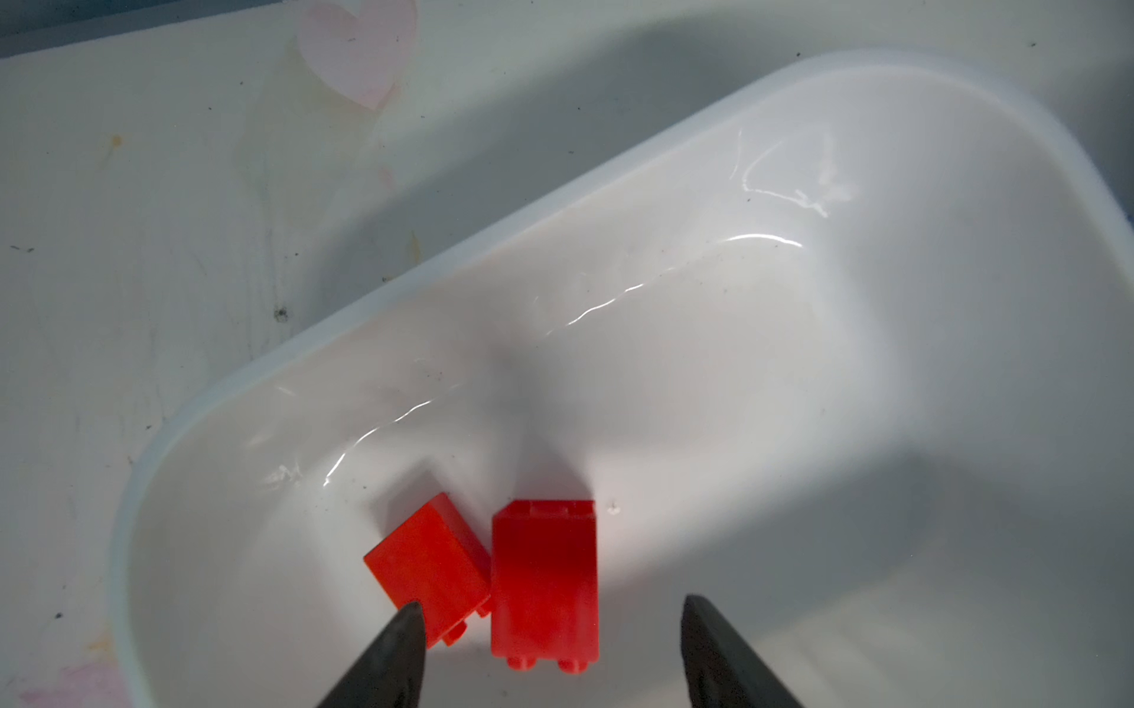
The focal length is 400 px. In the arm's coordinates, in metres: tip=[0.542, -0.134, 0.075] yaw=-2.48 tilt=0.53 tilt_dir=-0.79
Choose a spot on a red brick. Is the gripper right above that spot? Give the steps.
Red brick: at (543, 576)
Where the gripper would land: (556, 566)
Error right in the image: about -0.004 m
Error up in the image: about -0.003 m
Image right, in the arm's axes = (cos(yaw), sin(yaw)) = (cos(-2.48), sin(-2.48)) = (-0.789, -0.614)
Image up, in the arm's axes = (-sin(yaw), cos(yaw)) = (0.614, -0.789)
Move = error right * image right + error up * image up = -0.004 * (-0.789, -0.614) + (-0.003) * (0.614, -0.789) = (0.001, 0.005) m
Goal = tip + move = (0.542, -0.134) + (0.001, 0.005) = (0.543, -0.129) m
Distance to move = sqrt(0.001^2 + 0.005^2) = 0.005 m
Lined up (within 0.02 m)? 0.005 < 0.02, so yes
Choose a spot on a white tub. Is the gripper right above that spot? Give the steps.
White tub: at (767, 367)
Where the gripper would land: (556, 566)
Error right in the image: about 0.078 m
Error up in the image: about 0.060 m
Image right, in the arm's axes = (cos(yaw), sin(yaw)) = (cos(-2.48), sin(-2.48)) = (-0.789, -0.614)
Image up, in the arm's axes = (-sin(yaw), cos(yaw)) = (0.614, -0.789)
Move = error right * image right + error up * image up = 0.078 * (-0.789, -0.614) + 0.060 * (0.614, -0.789) = (-0.025, -0.095) m
Goal = tip + move = (0.542, -0.134) + (-0.025, -0.095) = (0.517, -0.229) m
Distance to move = sqrt((-0.025)^2 + (-0.095)^2) = 0.098 m
Lined up (within 0.02 m)? 0.098 >= 0.02, so no
